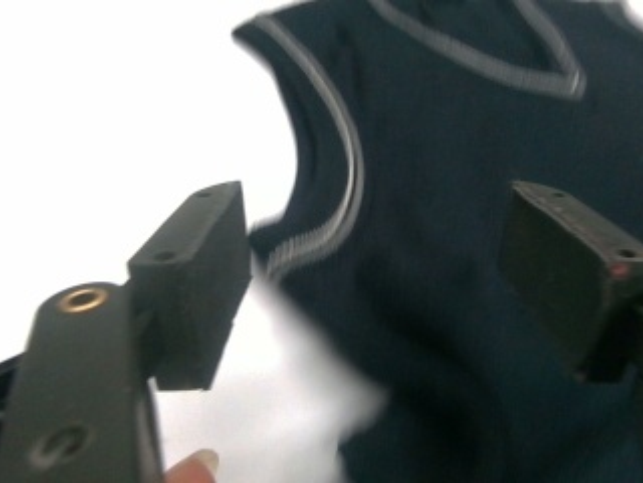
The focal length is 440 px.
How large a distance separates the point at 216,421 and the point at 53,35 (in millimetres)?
234

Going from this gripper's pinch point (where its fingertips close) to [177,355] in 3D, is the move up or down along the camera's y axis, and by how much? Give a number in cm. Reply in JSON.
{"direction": "down", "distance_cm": 2.5}

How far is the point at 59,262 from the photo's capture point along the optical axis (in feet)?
0.566

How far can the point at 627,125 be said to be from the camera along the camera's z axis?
0.266m

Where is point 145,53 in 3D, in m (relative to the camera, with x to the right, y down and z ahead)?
(-0.100, -0.108, 0.258)

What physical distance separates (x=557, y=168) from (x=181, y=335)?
0.245 metres

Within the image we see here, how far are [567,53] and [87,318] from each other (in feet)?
1.229

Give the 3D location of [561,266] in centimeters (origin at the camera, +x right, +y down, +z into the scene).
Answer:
(4.6, 0.5, 8.1)

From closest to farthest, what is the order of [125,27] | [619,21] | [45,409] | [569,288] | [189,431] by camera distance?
[45,409]
[569,288]
[189,431]
[125,27]
[619,21]

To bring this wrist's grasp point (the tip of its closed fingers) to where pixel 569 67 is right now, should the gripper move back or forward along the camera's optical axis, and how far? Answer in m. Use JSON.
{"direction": "forward", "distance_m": 0.206}

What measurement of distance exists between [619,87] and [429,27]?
0.152 meters

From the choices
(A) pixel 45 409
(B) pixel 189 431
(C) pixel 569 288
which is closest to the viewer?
(A) pixel 45 409

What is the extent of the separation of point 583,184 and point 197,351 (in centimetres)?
24.9

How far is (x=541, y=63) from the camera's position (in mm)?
313

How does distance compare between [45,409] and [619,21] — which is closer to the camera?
[45,409]

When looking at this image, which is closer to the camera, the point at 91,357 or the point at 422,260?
the point at 91,357

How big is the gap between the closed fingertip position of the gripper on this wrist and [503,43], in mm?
289

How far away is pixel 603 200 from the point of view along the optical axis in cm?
24.1

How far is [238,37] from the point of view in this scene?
0.283 m

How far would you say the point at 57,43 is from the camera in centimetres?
25.2

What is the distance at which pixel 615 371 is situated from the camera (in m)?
0.073

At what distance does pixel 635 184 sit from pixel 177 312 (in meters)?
0.274

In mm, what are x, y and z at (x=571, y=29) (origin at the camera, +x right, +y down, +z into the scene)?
(214, -182, 356)

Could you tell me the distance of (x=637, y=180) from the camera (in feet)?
0.806

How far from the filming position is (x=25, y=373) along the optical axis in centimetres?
6.1

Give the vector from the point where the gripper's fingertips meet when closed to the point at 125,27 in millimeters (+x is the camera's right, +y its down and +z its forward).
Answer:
(-128, -122, 159)

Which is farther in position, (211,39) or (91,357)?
(211,39)
